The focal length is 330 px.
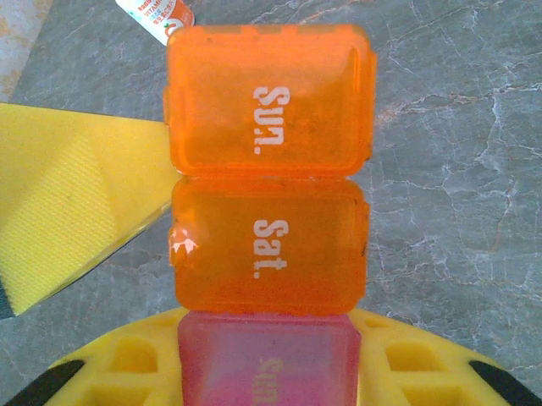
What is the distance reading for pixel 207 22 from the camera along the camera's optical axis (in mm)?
322

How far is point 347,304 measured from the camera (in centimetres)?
6.8

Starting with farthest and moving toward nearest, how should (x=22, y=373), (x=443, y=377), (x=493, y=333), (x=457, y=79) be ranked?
1. (x=22, y=373)
2. (x=457, y=79)
3. (x=493, y=333)
4. (x=443, y=377)

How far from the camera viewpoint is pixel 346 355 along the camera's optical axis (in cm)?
7.0

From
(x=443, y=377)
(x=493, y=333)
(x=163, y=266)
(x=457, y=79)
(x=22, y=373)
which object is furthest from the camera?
(x=22, y=373)

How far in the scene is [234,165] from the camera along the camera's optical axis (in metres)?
0.065

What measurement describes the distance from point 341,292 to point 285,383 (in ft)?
0.075

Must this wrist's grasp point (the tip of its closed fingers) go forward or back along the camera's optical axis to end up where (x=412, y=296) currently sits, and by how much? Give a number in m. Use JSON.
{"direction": "forward", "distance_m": 0.092}

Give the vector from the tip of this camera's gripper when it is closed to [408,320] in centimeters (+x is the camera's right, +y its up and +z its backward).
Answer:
(7.4, -3.2, -9.0)

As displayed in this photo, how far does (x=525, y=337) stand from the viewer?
15.9 centimetres

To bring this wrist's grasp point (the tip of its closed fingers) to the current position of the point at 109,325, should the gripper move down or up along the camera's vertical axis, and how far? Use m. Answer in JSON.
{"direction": "down", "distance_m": 0.073}

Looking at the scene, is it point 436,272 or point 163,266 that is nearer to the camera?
point 436,272

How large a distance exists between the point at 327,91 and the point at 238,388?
6.3cm

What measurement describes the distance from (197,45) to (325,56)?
0.024 m

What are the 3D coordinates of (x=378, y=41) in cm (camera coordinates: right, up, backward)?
(7.4, 11.3, -23.3)

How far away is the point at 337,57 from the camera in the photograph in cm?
6.1

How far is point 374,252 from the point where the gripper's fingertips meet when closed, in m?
0.123

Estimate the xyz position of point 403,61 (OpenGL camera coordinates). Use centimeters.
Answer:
(8.7, 9.3, -22.1)

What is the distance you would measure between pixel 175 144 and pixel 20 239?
0.141 feet

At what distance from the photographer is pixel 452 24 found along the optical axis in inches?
8.33

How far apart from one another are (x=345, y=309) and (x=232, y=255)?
0.026 m

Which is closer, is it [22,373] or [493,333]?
[493,333]

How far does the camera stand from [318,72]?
0.202ft

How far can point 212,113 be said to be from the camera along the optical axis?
0.211ft

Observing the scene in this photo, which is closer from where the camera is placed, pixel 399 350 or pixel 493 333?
pixel 399 350

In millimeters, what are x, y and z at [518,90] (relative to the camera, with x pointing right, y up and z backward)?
(138, 62, -186)
